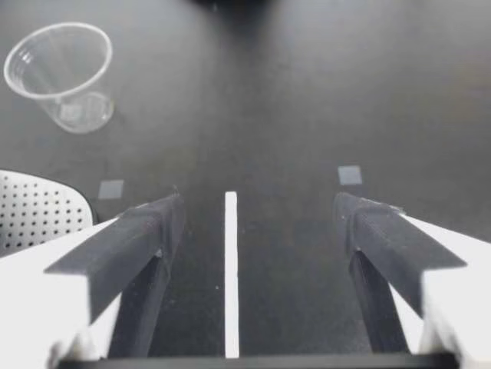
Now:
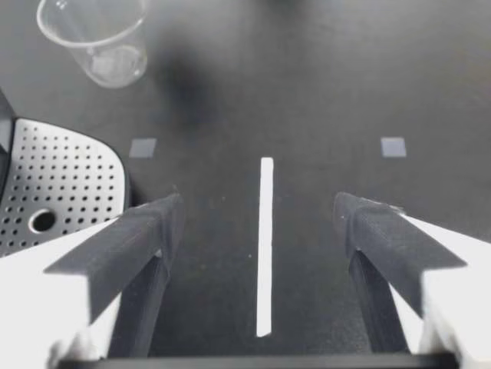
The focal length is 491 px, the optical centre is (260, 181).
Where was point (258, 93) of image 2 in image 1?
[221, 131]
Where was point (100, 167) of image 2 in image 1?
[68, 211]
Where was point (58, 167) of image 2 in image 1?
[28, 213]
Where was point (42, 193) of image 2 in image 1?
[13, 239]
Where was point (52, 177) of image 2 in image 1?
[23, 223]
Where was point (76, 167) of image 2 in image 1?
[45, 212]
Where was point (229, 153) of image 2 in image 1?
[194, 190]
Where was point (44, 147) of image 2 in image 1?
[15, 195]
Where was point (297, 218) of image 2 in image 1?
[261, 249]
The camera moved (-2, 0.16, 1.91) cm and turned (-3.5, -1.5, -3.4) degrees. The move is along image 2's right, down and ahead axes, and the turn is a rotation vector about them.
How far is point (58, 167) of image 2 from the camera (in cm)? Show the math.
Same point in image 1: (28, 213)
Lens distortion: small
Without the rotation = (28, 213) rotated by (3.5, 1.5, 3.4) degrees = (43, 170)
Shift in x = 43 - 58 = -15 px
Pixels from centre = 43 - 260 = -217 px
Depth = (focal length * move right - pixels from centre * move ahead) / shift = (491 * (-2) - (-217) * 1.91) / (-15) = (-982 - (-414.47)) / (-15) = -567.53 / (-15) = 37.8 cm
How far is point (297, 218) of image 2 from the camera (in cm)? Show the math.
Same point in image 1: (261, 249)
Lens distortion: small
Without the rotation = (261, 249) rotated by (3.5, 1.5, 3.4) degrees = (271, 219)
Shift in x = 271 - 297 = -26 px
Pixels from centre = 271 - 260 = 11 px
Depth = (focal length * move right - pixels from centre * move ahead) / shift = (491 * (-2) - 11 * 1.91) / (-26) = (-982 - 21.01) / (-26) = -1003.01 / (-26) = 38.6 cm
